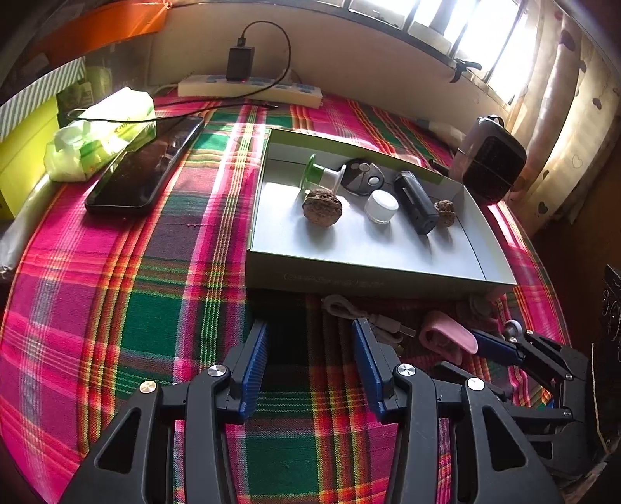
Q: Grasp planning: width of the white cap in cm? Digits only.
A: 2.6
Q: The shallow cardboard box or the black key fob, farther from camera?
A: black key fob
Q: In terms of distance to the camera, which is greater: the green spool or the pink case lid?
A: green spool
